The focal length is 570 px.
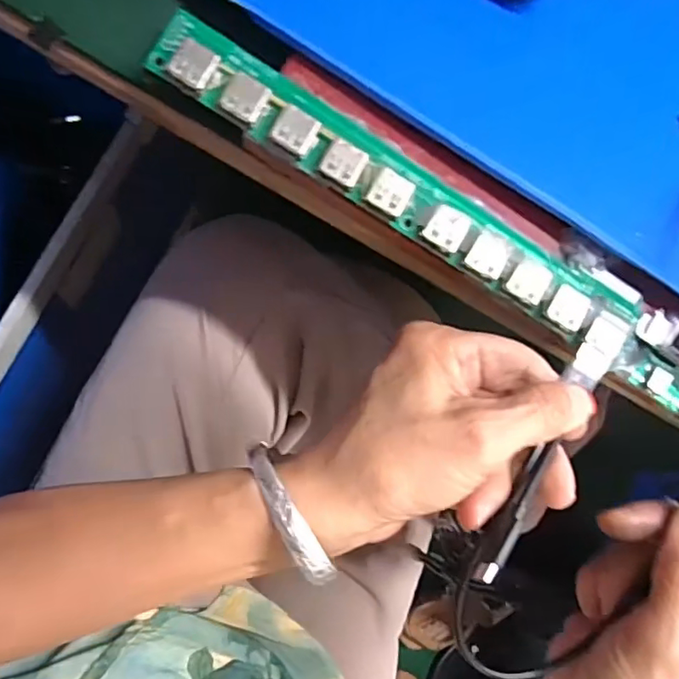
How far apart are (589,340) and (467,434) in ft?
0.23

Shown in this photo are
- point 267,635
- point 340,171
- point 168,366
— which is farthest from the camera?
point 267,635

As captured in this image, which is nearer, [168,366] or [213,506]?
[213,506]

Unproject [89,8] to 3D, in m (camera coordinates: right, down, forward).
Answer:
(-0.089, -0.113, 0.225)

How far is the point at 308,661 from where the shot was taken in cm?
37.6

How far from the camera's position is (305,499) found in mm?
186

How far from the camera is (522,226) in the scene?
0.23 m

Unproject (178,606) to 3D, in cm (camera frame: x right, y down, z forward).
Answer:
(-11.2, 18.7, 36.1)

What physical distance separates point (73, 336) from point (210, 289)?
0.24 meters

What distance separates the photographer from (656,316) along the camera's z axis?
232mm

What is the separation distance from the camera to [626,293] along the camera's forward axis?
0.23 metres

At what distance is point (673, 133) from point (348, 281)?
6.68 inches

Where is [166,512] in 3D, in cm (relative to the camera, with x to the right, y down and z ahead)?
(-6.2, 6.3, 19.2)

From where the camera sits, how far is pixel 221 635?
36.5 centimetres

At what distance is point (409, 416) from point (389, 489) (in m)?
0.03

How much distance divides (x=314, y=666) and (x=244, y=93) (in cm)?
36.0

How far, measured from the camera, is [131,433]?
341 mm

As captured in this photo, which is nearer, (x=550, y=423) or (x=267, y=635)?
(x=550, y=423)

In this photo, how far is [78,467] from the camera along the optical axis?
34.9cm

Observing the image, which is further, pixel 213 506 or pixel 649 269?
pixel 649 269

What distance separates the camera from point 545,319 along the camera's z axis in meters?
0.22

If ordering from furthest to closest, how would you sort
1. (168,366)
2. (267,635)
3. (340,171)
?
(267,635) → (168,366) → (340,171)

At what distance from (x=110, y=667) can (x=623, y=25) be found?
384mm
